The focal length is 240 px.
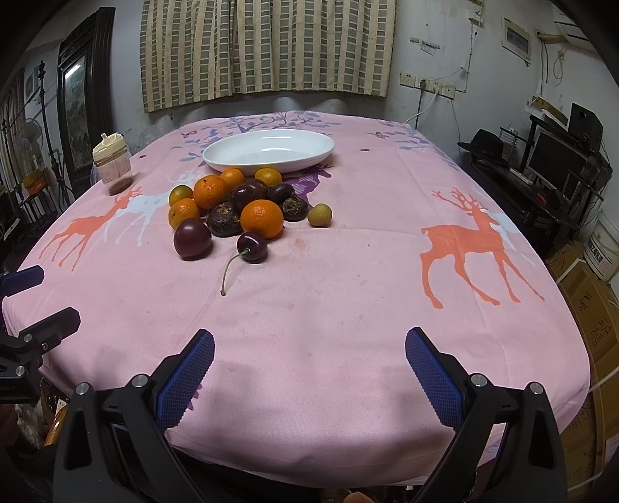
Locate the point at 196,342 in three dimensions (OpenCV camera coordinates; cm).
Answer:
(-4.9, 3.3, 8.9)

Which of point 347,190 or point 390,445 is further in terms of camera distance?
point 347,190

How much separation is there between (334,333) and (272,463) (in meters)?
0.101

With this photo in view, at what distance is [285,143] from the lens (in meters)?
0.485

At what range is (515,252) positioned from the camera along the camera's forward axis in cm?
23.9

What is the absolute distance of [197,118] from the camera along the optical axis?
3.684 ft

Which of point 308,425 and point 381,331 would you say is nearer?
point 308,425

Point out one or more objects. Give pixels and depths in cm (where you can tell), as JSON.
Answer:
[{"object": "monitor", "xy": [552, 163]}, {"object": "empty white oval dish", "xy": [268, 149], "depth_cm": 46.6}, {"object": "pink deer-print cloth", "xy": [348, 278], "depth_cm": 21.0}, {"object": "round dark plum", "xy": [192, 238], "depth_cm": 21.2}, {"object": "lidded plastic jar", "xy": [112, 166]}, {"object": "cherry", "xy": [252, 247], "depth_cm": 21.6}]

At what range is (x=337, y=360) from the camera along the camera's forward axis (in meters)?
0.151

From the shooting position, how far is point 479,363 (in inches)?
5.59

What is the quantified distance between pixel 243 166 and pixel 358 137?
393 mm

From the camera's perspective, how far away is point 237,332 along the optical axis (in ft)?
0.534

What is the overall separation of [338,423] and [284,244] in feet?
0.578

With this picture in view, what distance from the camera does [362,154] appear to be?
1.518ft

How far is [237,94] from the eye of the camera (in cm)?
104.1

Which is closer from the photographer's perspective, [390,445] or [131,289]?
[390,445]

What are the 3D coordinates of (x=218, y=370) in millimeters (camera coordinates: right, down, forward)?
(-60, 69, 136)

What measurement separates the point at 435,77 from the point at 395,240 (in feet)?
4.364
